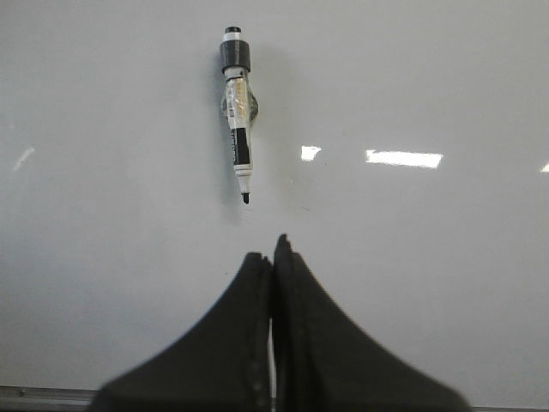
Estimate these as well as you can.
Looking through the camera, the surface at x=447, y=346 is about thirty-five centimetres away.
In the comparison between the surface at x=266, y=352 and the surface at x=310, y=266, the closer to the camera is the surface at x=266, y=352.
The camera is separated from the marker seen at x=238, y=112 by thirty-three centimetres.
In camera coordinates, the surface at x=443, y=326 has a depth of thirty-six centimetres.
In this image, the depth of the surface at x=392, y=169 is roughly thirty-six centimetres.
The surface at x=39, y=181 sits thirty-five centimetres from the camera.
